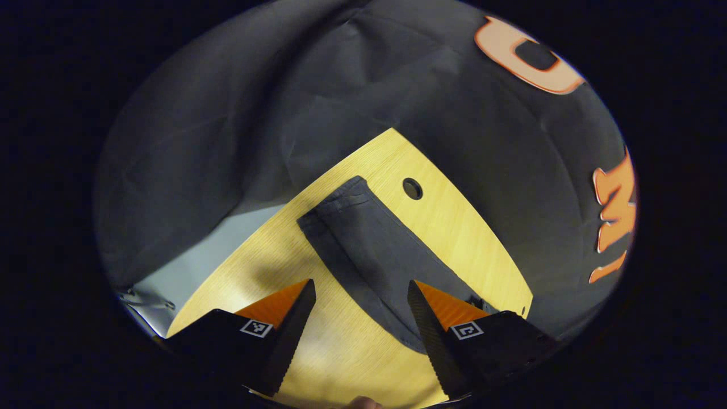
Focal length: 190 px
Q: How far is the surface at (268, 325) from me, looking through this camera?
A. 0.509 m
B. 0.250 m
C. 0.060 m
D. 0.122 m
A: C.
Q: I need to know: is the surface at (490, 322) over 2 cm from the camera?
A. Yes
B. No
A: A.
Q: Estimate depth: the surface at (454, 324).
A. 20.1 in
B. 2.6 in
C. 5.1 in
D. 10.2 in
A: B.
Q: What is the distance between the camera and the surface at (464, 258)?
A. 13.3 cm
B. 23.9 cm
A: B.
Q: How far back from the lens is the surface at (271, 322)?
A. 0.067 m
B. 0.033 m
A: A.
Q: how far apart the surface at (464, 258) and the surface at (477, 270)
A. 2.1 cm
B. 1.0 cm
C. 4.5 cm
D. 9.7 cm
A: C.
